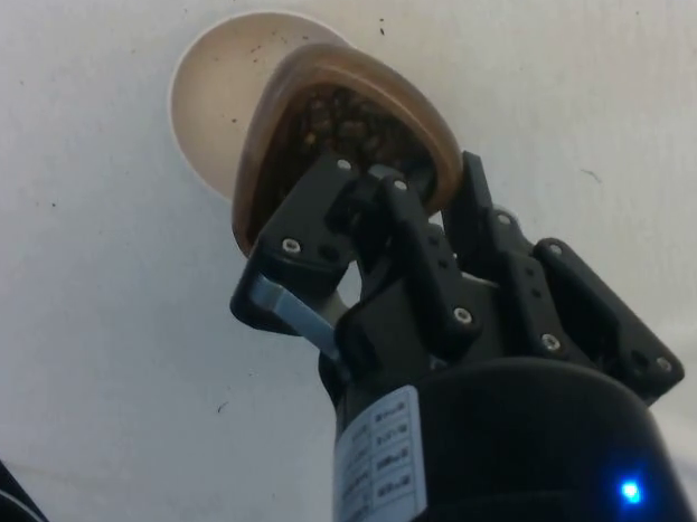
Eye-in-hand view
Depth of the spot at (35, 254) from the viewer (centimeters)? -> 50.2 cm.
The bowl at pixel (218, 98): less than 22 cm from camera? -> No.
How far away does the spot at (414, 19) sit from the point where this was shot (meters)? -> 0.387 m.
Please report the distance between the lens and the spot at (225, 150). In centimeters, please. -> 41.5 cm.
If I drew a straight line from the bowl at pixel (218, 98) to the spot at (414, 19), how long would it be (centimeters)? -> 12.2 cm.
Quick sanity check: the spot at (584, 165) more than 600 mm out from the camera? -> No.
